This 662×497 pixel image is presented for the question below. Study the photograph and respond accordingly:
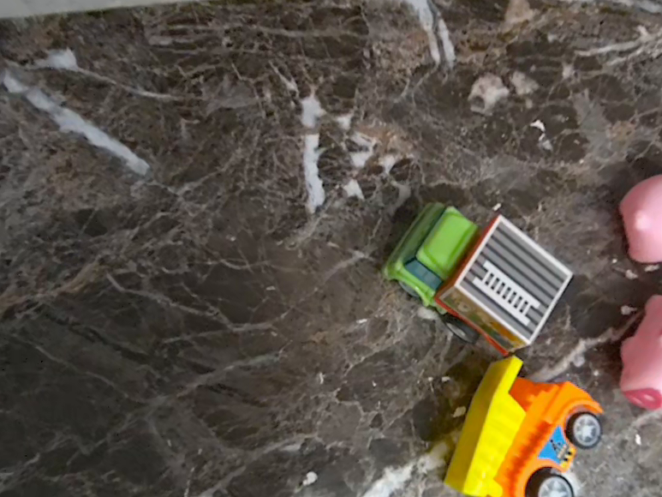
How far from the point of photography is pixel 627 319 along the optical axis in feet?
0.672

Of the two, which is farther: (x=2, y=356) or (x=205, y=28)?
(x=205, y=28)

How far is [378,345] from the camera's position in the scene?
0.643ft

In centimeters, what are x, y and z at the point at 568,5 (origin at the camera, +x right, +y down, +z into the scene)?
(9.6, -9.0, 23.1)

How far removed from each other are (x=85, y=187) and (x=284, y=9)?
3.48 inches

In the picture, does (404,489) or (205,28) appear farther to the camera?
(205,28)

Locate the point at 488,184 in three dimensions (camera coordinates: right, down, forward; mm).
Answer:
(59, -22, 212)

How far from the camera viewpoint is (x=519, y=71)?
0.223 metres

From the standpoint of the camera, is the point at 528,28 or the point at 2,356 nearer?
the point at 2,356

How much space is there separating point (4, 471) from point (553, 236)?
0.193 metres

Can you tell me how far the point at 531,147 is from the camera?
21.7 centimetres

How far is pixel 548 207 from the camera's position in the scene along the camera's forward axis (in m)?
0.212

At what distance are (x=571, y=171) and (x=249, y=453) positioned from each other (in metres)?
0.152

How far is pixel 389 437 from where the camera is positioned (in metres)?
0.189

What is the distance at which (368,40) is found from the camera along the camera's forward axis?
8.68 inches

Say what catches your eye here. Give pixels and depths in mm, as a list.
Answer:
- green truck (479, 274): 165 mm
- yellow-and-orange dump truck (519, 445): 167 mm

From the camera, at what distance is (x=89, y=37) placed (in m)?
0.212

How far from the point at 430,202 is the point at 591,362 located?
8.2 centimetres
